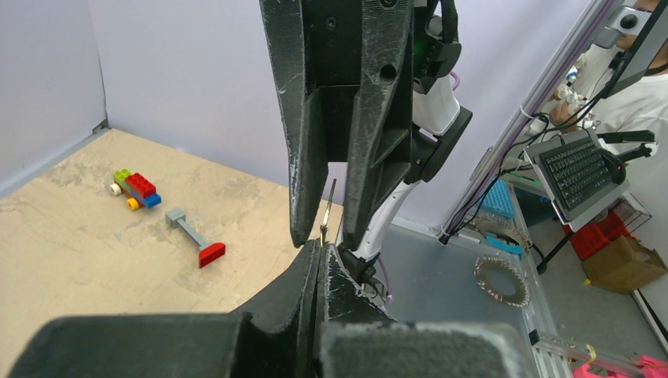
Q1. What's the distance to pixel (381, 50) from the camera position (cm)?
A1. 15.4 cm

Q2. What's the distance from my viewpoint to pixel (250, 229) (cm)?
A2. 82.5 cm

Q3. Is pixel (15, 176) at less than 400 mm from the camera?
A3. nope

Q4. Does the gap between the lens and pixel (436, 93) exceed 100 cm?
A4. nope

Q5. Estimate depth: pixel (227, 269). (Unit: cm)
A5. 72.6 cm

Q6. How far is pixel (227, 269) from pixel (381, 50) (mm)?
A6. 670 mm

